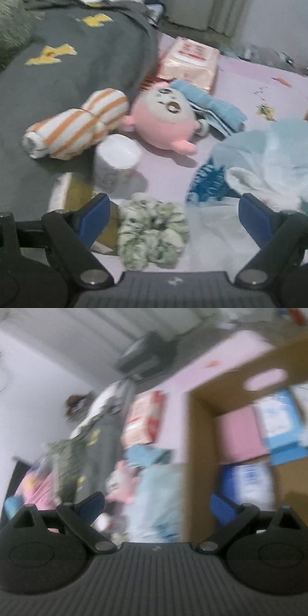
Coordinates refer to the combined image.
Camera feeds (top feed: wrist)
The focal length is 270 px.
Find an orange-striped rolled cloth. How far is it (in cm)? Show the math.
Location: (78, 127)
Edge pixels: (68, 109), (89, 148)
Size in the image = √((89 − 68)² + (148 − 109)²) = 44 px
True size ≈ 4.4 cm
Distance from the camera = focal length × true size ÷ size in the image = 270 × 4.4 ÷ 44 = 27.0 cm
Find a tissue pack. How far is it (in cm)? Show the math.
Location: (190, 62)
Edge pixels: (162, 55), (216, 71)
Size in the image = √((216 − 162)² + (71 − 55)²) = 56 px
True size ≈ 11.0 cm
Distance from the camera = focal length × true size ÷ size in the image = 270 × 11.0 ÷ 56 = 53.0 cm
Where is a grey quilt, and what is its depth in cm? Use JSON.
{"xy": [45, 91], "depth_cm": 29.4}
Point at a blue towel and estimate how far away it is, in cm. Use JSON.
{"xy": [208, 106], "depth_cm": 43.1}
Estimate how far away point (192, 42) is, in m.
0.595
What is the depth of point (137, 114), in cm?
36.1
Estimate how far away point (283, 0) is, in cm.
181.5
